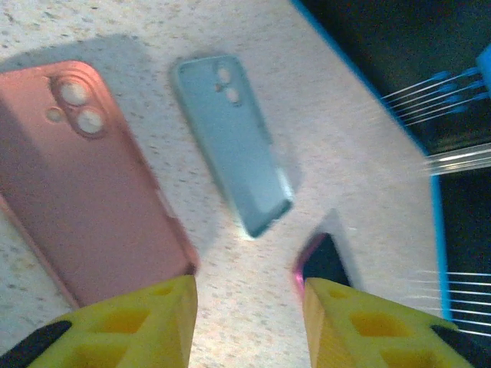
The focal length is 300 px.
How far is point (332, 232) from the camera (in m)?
0.339
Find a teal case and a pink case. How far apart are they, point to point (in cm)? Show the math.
Teal case: at (231, 138), depth ≈ 25.1 cm
Pink case: at (85, 185), depth ≈ 16.9 cm
Gap across the image ≈ 8.8 cm
Depth gap = 25.1 - 16.9 = 8.2 cm
Distance = sqrt(gap across the image^2 + depth gap^2) = sqrt(8.8^2 + 8.2^2) = 12.0 cm
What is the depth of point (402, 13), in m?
0.402
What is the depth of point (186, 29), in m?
0.241
